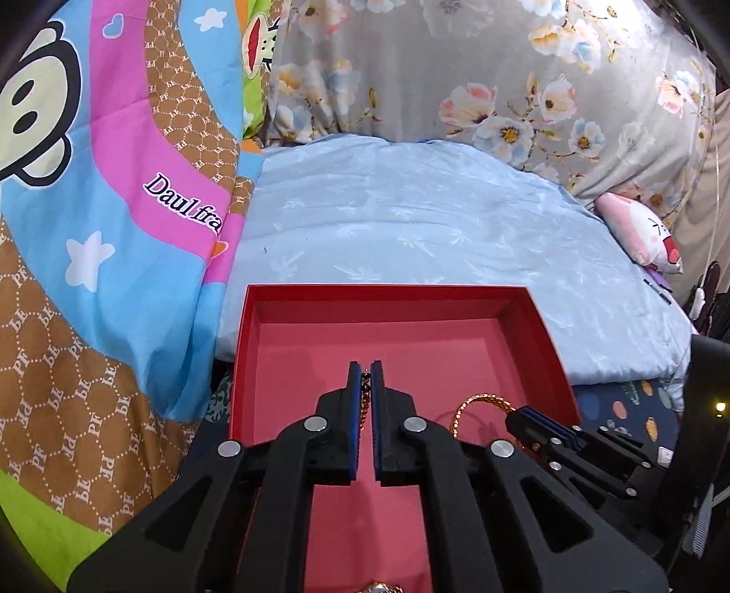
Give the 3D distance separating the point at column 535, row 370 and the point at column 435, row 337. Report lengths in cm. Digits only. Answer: 9.9
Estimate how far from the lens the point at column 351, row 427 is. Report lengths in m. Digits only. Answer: 0.074
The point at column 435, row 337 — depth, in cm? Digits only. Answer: 24.1
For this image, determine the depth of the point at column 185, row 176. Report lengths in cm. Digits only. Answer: 27.5
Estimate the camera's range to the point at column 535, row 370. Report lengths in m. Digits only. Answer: 0.210
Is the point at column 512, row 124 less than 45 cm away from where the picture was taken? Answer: No.
